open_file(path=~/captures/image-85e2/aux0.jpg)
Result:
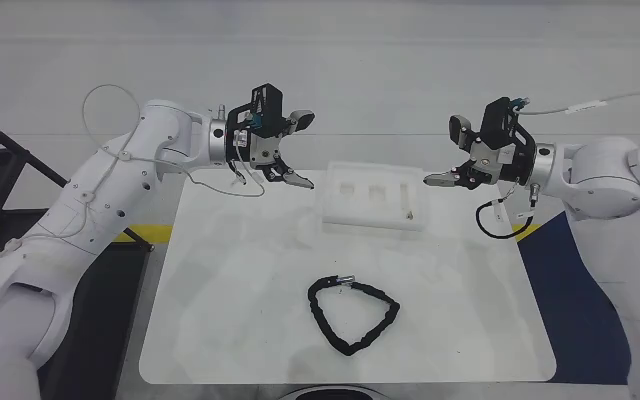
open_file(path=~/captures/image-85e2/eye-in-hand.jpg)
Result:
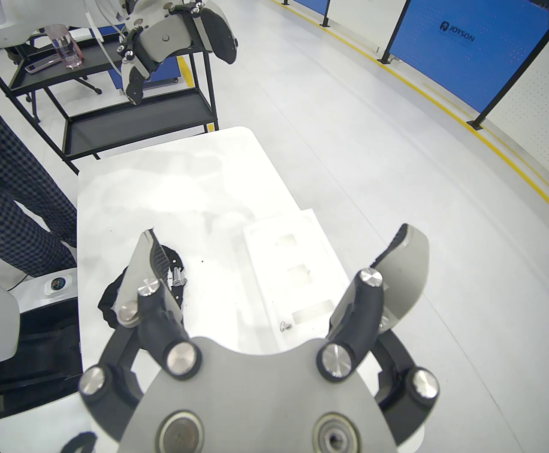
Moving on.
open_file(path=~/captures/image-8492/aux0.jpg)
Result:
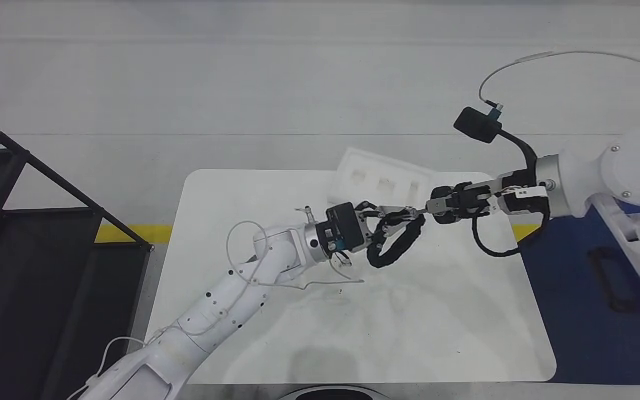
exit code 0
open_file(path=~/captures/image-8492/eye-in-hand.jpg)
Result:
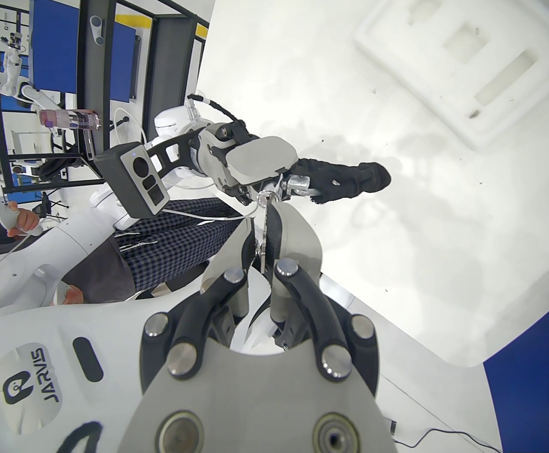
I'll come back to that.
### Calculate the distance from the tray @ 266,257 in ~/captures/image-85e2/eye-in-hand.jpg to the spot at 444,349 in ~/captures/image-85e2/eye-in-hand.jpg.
The distance from the tray @ 266,257 in ~/captures/image-85e2/eye-in-hand.jpg to the spot at 444,349 in ~/captures/image-85e2/eye-in-hand.jpg is 44.5 in.

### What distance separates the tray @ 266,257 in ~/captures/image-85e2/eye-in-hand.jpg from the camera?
The range from the camera to the tray @ 266,257 in ~/captures/image-85e2/eye-in-hand.jpg is 21.1 in.

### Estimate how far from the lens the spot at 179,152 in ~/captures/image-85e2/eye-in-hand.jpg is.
From the lens, the spot at 179,152 in ~/captures/image-85e2/eye-in-hand.jpg is about 27.8 in away.

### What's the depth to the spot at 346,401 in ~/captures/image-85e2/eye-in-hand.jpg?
The camera sees the spot at 346,401 in ~/captures/image-85e2/eye-in-hand.jpg at a depth of 2.0 in.

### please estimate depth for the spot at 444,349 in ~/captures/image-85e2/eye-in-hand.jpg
The spot at 444,349 in ~/captures/image-85e2/eye-in-hand.jpg has a depth from the camera of 36.9 in.

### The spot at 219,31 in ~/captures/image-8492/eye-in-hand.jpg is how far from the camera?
Seen from the camera, the spot at 219,31 in ~/captures/image-8492/eye-in-hand.jpg lies at a depth of 22.3 in.

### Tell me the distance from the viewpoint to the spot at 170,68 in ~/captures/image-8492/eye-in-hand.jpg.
Measured from the camera, the spot at 170,68 in ~/captures/image-8492/eye-in-hand.jpg is 38.5 in away.

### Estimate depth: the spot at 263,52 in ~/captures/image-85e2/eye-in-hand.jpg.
The photo places the spot at 263,52 in ~/captures/image-85e2/eye-in-hand.jpg at a depth of 99.3 in.

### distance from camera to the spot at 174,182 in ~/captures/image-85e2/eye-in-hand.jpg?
The photo places the spot at 174,182 in ~/captures/image-85e2/eye-in-hand.jpg at a depth of 25.1 in.

